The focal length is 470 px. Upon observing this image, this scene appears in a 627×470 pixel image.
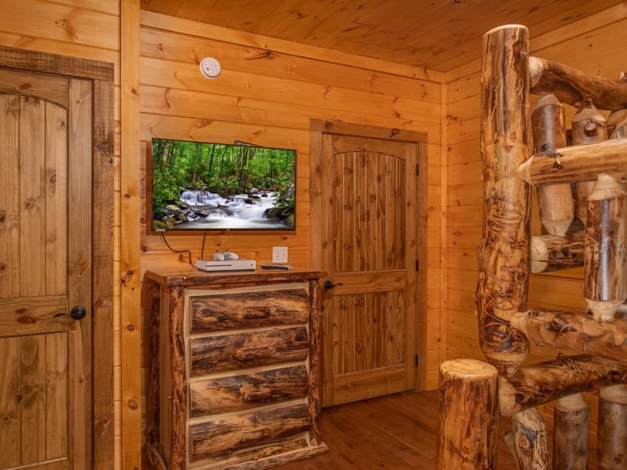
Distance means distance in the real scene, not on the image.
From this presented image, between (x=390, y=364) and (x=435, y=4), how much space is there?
2556 mm

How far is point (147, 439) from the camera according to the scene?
107 inches

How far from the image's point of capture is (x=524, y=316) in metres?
1.14

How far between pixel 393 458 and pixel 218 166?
2004 mm

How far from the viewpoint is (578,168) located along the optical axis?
1.02 m

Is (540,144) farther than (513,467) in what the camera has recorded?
No

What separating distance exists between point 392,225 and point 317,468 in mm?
1889

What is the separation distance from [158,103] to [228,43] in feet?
2.07

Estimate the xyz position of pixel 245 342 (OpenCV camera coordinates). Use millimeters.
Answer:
(-361, 571, 2471)

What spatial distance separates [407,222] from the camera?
149 inches

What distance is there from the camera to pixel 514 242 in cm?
116

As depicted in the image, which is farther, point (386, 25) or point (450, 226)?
point (450, 226)

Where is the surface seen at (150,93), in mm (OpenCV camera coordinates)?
(-976, -843, 2769)

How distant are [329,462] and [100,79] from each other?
7.74ft

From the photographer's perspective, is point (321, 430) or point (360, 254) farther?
point (360, 254)

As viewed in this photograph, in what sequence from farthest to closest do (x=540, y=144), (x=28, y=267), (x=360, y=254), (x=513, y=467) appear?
1. (x=360, y=254)
2. (x=513, y=467)
3. (x=28, y=267)
4. (x=540, y=144)

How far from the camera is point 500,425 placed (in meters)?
3.25

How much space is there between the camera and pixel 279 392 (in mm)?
2558

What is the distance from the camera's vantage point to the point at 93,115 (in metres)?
2.29

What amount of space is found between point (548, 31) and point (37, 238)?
3.32 metres

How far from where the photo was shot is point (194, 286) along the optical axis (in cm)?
238

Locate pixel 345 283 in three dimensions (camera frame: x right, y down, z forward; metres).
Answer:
(0.24, 0.36, 3.49)

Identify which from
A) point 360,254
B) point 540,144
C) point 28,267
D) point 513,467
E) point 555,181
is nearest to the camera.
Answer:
point 555,181
